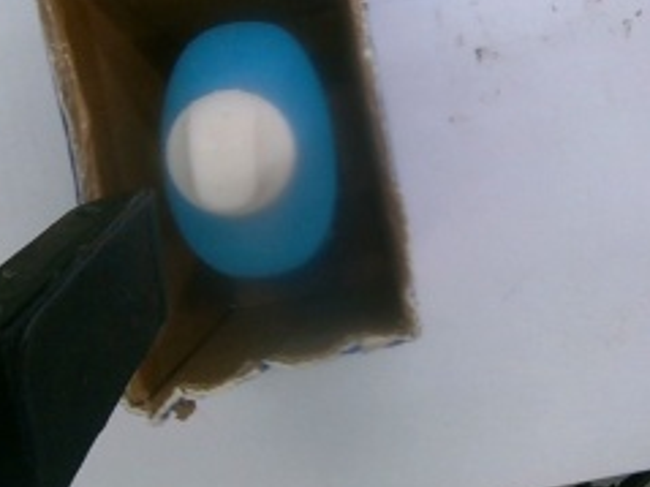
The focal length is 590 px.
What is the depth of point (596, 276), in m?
0.346
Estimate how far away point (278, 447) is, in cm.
34.3
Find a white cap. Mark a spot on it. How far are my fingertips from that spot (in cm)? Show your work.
Where the fingertips would meet: pixel (410, 214), depth ≈ 11.4 cm
White cap: pixel (232, 153), depth ≈ 15.0 cm
Forward = object depth - fingertip depth = 15.0 - 11.4 = 3.6 cm
Right of the fingertips ≈ -4.2 cm
Down from the fingertips ≈ -1.3 cm
Total distance = √(forward² + right² + down²) = √(3.6² + (-4.2)² + (-1.3)²) = 5.7 cm
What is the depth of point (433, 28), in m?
0.349
